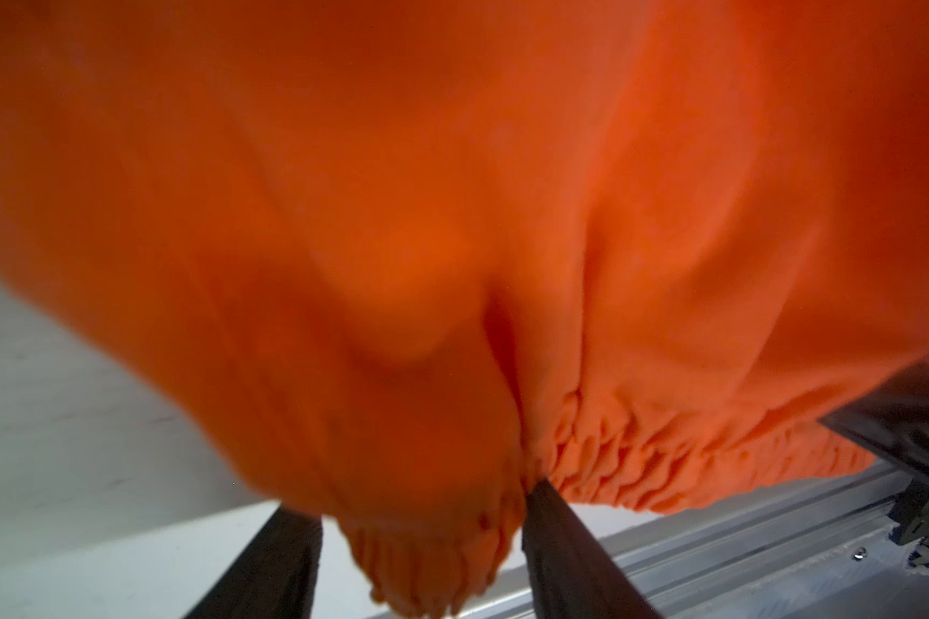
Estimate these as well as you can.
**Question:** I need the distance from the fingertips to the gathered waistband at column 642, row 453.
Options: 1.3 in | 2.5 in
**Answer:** 2.5 in

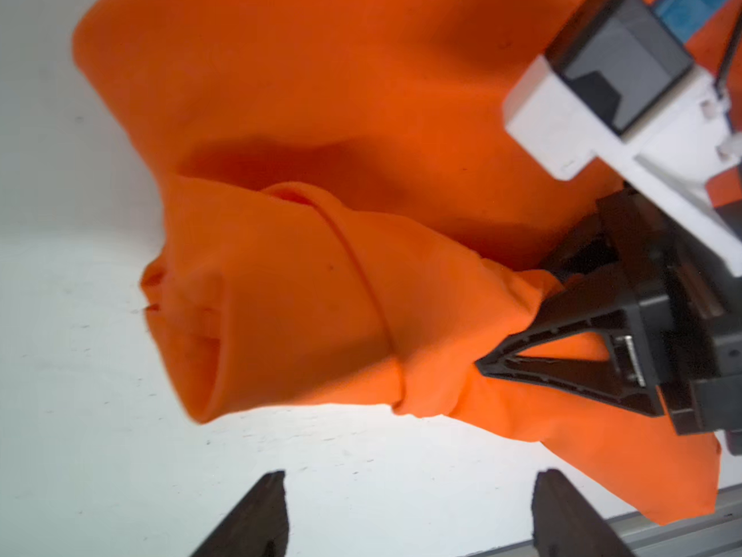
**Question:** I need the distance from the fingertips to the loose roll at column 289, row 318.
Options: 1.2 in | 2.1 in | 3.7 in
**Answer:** 2.1 in

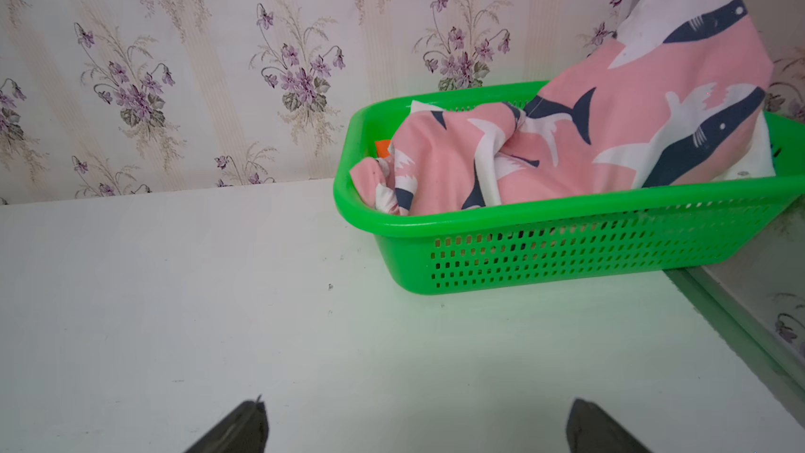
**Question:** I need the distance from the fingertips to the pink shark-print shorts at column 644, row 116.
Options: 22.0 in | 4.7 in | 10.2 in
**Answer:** 10.2 in

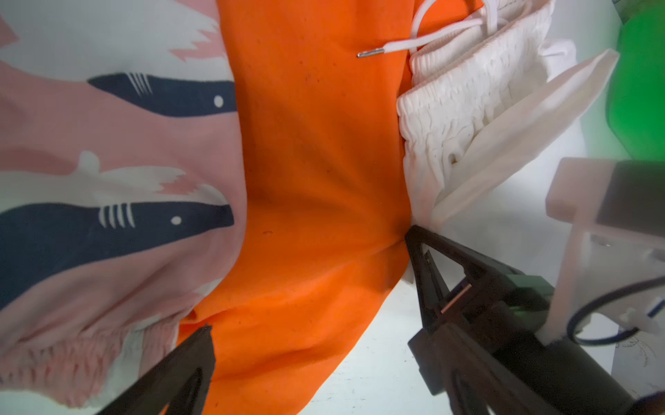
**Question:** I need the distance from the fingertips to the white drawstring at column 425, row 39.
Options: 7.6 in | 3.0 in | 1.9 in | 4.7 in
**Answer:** 7.6 in

